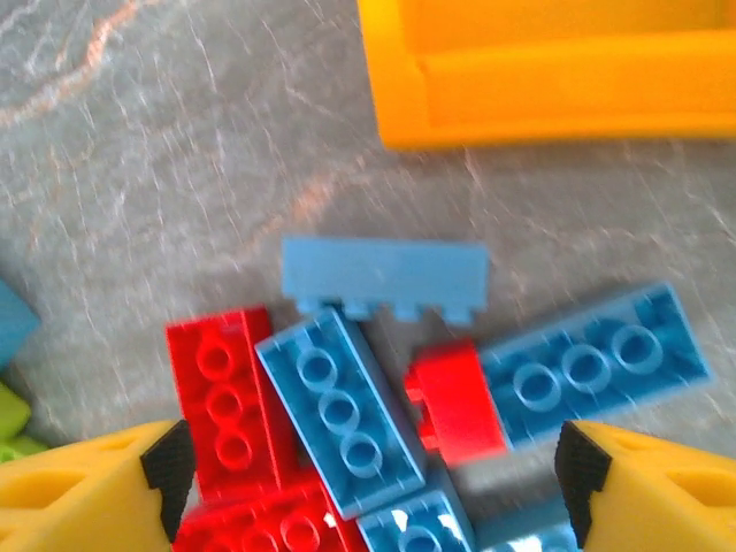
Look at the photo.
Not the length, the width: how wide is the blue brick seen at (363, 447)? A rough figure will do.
0.03 m
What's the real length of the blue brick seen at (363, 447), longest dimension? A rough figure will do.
0.07 m
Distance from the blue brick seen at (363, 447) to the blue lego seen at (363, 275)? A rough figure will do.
0.06 m
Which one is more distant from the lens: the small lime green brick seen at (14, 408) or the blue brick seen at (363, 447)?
the small lime green brick
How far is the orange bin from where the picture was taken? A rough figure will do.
0.13 m
